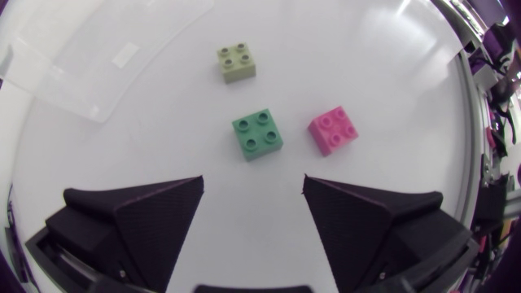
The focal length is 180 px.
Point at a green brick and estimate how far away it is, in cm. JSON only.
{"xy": [258, 133], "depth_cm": 14.1}
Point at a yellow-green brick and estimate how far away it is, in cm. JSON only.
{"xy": [236, 62], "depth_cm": 16.2}
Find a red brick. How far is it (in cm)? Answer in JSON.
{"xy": [333, 129], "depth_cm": 14.0}
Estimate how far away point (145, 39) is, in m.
0.21
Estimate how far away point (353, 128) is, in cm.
13.9
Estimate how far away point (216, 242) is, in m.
0.13
